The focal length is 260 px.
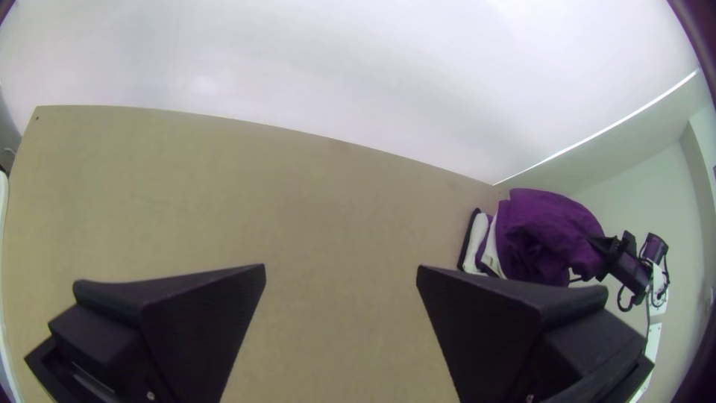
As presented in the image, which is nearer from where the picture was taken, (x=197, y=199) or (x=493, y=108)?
(x=197, y=199)

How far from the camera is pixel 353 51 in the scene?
0.39 meters

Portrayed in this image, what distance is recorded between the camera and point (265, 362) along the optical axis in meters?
0.27

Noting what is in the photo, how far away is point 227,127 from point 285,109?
0.19m

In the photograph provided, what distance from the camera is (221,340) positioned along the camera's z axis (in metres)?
0.07

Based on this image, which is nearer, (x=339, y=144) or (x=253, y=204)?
(x=253, y=204)

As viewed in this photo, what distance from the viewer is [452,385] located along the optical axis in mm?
397

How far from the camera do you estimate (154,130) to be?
0.29 m

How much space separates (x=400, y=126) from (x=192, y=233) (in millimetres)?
517

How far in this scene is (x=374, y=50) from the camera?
38.7cm

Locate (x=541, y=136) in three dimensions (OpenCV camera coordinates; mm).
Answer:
(692, -237, 658)

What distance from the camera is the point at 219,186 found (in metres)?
0.32

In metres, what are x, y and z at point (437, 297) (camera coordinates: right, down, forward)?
(0.036, 0.034, 0.087)

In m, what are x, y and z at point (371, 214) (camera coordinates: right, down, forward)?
(0.052, 0.014, 0.431)

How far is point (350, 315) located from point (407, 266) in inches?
5.68

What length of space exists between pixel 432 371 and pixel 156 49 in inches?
30.00

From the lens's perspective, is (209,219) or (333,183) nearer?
(209,219)

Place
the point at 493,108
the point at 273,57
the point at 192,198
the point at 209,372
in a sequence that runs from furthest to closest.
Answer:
the point at 493,108 → the point at 273,57 → the point at 192,198 → the point at 209,372

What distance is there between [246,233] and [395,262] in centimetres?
24.9

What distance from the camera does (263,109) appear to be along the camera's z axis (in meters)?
0.49

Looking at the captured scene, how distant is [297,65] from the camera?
0.40m

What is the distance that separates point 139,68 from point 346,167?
17.49 inches

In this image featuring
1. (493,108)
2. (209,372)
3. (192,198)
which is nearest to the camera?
(209,372)
